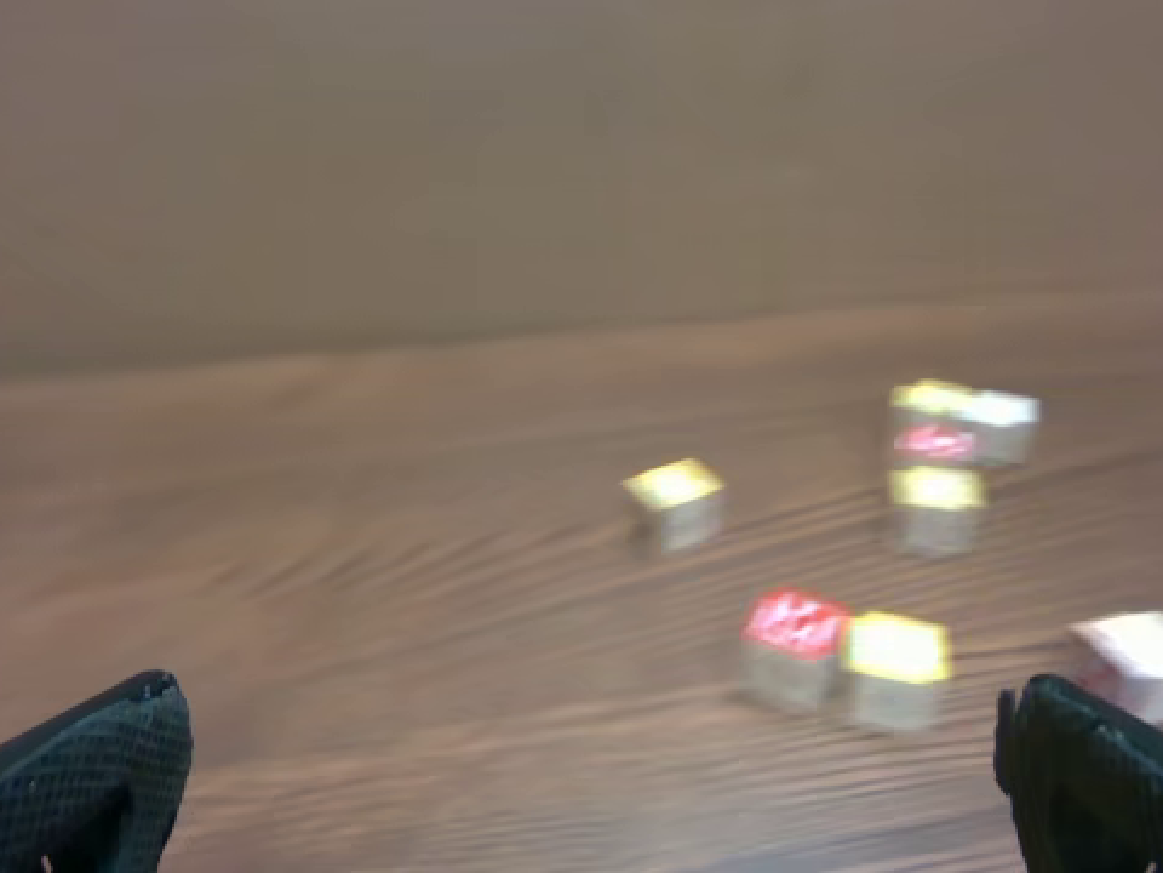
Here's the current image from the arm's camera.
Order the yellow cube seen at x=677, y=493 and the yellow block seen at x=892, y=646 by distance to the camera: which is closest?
the yellow block

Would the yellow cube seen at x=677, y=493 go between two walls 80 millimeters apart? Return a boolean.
true

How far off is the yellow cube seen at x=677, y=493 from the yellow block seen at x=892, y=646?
0.126 meters

